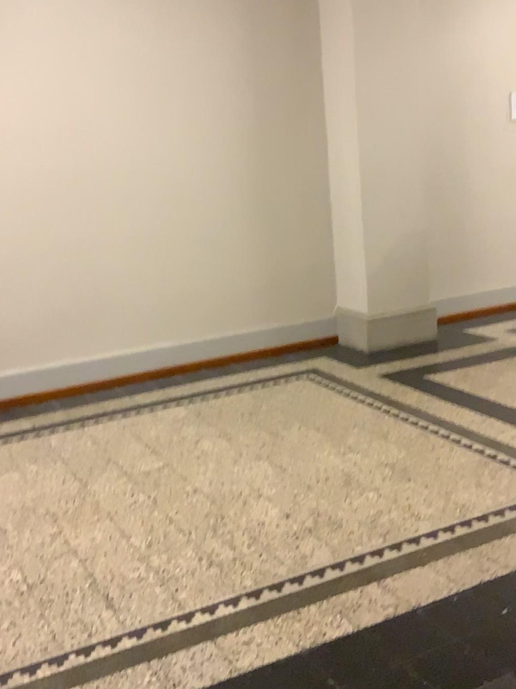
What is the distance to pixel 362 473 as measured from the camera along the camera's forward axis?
145 inches

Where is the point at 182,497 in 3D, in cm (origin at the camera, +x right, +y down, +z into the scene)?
(-32, 64, 356)

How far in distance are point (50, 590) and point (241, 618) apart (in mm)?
693

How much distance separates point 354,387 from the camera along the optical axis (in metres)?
4.90

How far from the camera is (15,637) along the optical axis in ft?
8.61

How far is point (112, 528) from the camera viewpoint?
3308 millimetres

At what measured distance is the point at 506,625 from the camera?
2500mm

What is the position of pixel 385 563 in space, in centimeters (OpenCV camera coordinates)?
(44, 74, 291)

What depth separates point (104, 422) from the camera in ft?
15.1

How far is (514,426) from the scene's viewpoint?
163 inches

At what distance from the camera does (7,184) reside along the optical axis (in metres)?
4.92

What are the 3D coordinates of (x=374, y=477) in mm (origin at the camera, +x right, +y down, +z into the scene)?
(498, 567, 3627)

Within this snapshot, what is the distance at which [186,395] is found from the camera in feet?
16.4
